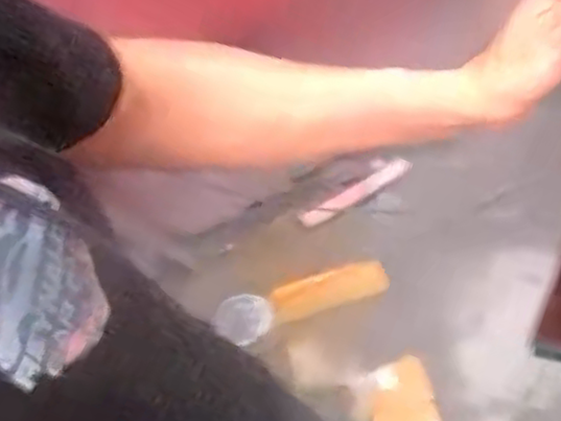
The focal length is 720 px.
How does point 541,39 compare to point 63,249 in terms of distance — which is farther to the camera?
point 541,39

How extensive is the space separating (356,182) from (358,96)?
1098mm

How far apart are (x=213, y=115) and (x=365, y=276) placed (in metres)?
1.051

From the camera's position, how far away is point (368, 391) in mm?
1370

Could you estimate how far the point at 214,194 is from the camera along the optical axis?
1.561m

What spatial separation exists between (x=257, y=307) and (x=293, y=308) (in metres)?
0.108

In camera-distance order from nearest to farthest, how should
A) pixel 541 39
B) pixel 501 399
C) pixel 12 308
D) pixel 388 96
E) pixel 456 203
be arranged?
1. pixel 12 308
2. pixel 541 39
3. pixel 388 96
4. pixel 501 399
5. pixel 456 203

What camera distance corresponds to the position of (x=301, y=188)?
5.123 feet

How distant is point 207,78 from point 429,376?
1031 millimetres

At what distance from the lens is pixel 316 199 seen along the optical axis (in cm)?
154.4

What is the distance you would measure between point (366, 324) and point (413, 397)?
174 mm

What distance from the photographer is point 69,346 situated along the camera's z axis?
29.3 cm

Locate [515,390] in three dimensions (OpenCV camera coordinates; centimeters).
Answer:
(44.4, 34.1, 134.1)

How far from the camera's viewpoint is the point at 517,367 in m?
1.351

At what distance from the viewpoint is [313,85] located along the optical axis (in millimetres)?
485

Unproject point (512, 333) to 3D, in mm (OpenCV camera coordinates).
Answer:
(451, 241, 1378)

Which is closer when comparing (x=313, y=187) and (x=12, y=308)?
(x=12, y=308)

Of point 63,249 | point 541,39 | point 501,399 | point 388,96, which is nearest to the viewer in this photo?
point 63,249

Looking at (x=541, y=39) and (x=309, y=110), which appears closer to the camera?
(x=541, y=39)

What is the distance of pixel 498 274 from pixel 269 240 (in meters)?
0.480

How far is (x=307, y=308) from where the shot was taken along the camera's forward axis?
1481 mm

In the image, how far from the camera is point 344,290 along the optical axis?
4.886ft

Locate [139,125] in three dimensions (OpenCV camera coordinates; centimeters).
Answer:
(-9.1, -5.5, 48.0)
